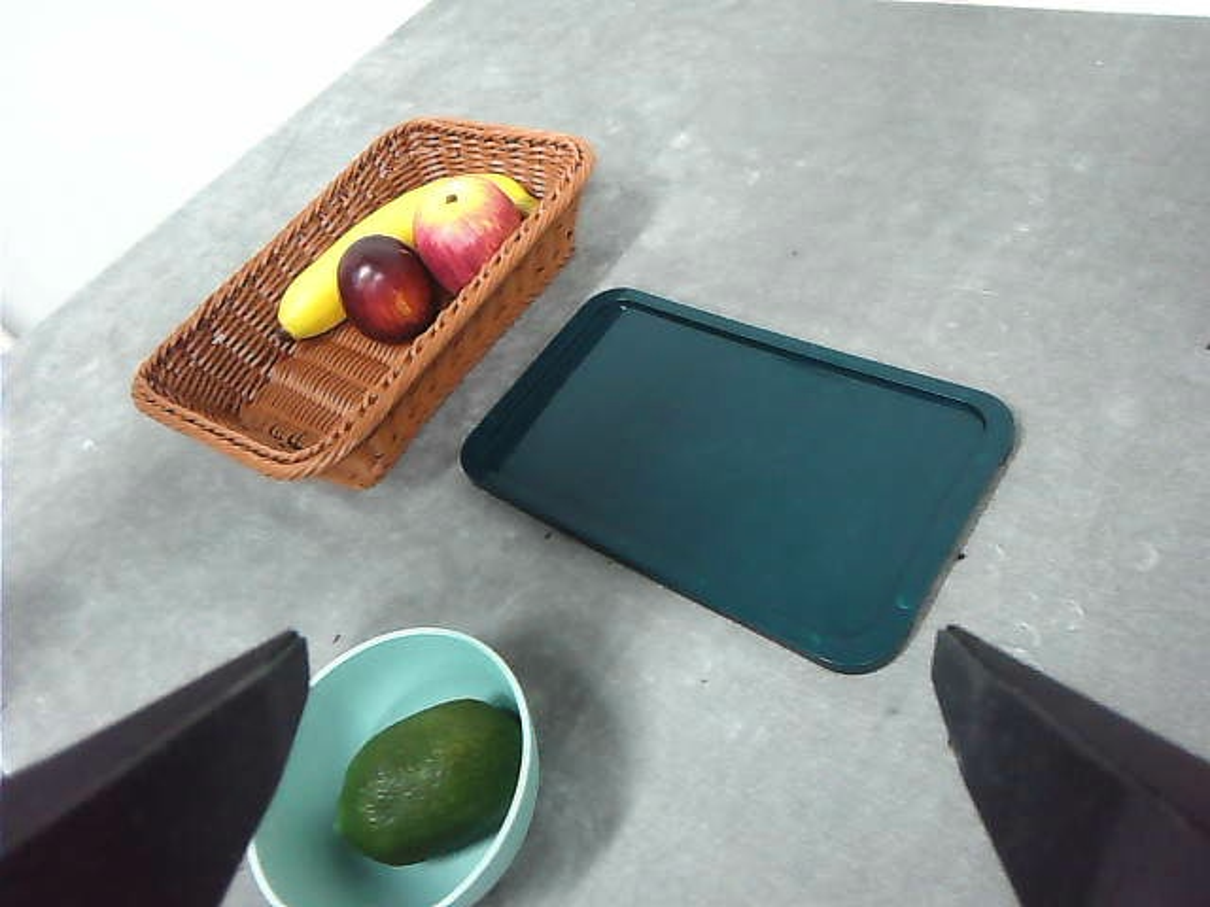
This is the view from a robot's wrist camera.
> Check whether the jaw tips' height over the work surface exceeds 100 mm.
Yes
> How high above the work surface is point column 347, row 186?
It's 60 mm up.
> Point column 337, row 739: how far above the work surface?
It's 34 mm up.
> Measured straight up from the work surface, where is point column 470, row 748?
It's 48 mm up.
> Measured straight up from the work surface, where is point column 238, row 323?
It's 44 mm up.
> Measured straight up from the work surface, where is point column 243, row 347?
Its height is 32 mm.
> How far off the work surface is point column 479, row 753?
Its height is 46 mm.
